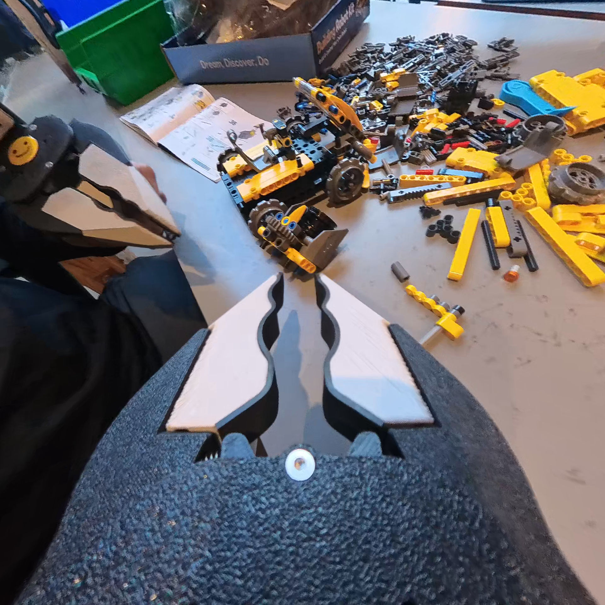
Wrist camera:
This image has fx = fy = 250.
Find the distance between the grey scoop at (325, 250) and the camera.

~20.5 centimetres

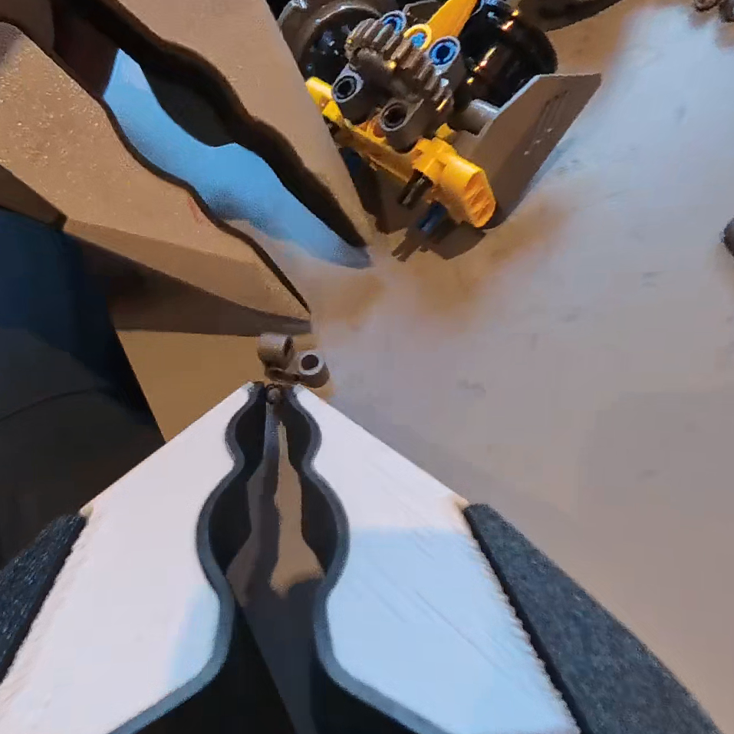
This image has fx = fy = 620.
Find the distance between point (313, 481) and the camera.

~10.1 centimetres

